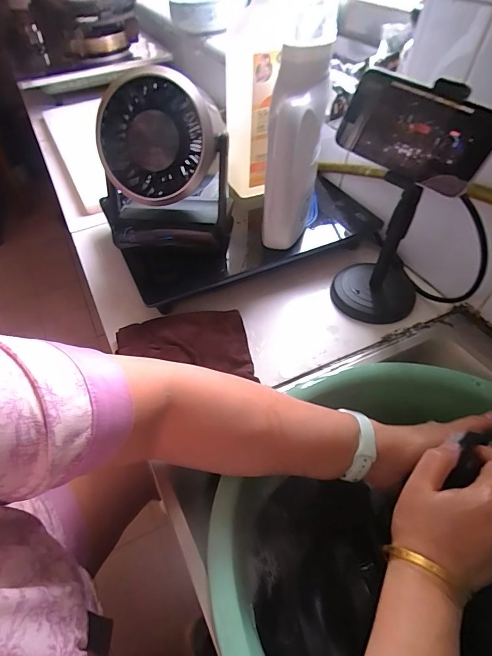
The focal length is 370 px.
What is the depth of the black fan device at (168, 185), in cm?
49.6
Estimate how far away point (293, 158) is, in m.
0.420
